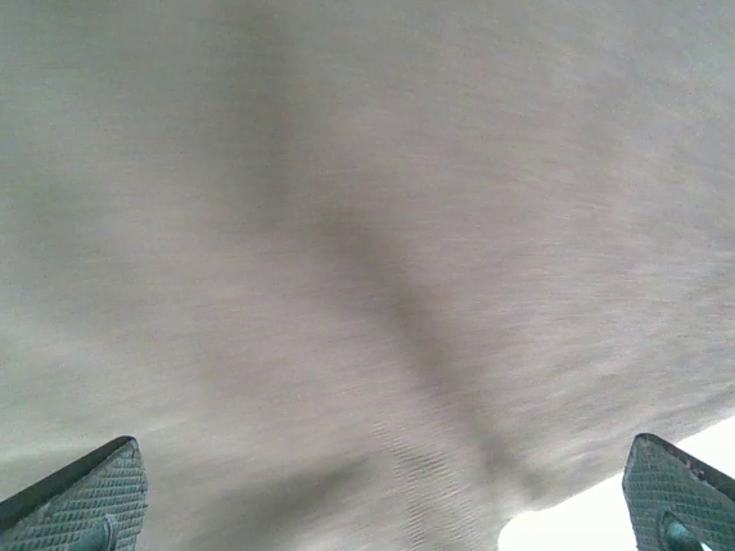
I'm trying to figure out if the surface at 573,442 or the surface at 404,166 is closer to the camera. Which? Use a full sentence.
Depth-wise, of the surface at 573,442 and the surface at 404,166, the nearer is the surface at 404,166.
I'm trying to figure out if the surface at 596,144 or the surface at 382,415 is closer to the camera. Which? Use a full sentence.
Depth-wise, of the surface at 596,144 and the surface at 382,415, the nearer is the surface at 596,144.
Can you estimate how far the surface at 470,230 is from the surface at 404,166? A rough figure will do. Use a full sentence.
The surface at 404,166 and the surface at 470,230 sit about 25 mm from each other.
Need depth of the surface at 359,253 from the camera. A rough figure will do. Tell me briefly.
The scene depth at the surface at 359,253 is 130 mm.
